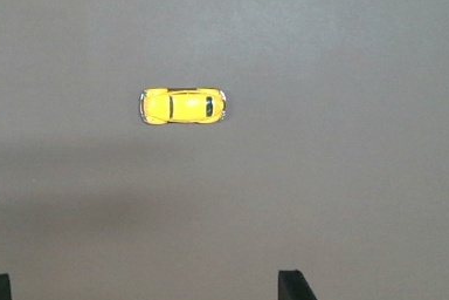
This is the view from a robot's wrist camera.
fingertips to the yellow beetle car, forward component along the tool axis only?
about 42.9 centimeters
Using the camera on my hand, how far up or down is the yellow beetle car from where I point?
up: 2.1 centimeters
